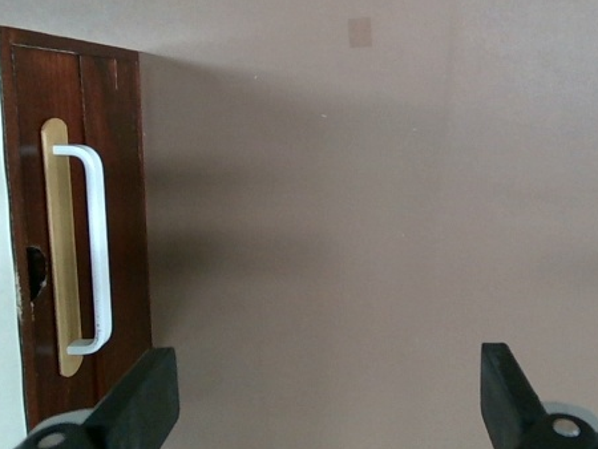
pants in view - 0
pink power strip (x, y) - not visible
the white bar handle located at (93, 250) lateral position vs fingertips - 20 cm left
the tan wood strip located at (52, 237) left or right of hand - left
